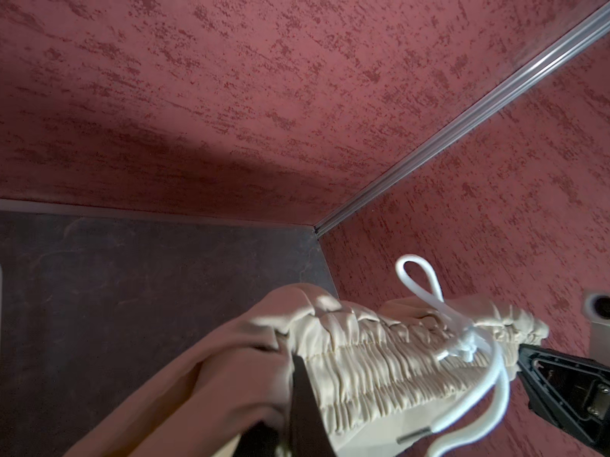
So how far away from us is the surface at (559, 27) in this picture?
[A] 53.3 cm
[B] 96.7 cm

[A] 53.3 cm

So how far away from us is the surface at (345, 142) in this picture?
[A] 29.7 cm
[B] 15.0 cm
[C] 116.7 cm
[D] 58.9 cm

[D] 58.9 cm

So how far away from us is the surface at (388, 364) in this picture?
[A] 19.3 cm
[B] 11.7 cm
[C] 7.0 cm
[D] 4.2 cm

[B] 11.7 cm

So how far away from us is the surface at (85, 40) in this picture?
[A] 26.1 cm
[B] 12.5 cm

[A] 26.1 cm

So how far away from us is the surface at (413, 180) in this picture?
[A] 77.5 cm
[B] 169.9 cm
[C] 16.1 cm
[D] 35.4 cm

[A] 77.5 cm

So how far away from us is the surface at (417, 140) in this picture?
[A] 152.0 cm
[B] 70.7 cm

[B] 70.7 cm

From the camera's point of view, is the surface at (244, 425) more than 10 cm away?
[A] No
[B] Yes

[A] No

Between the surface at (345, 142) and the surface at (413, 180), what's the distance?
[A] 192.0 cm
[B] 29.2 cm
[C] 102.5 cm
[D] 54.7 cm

[B] 29.2 cm

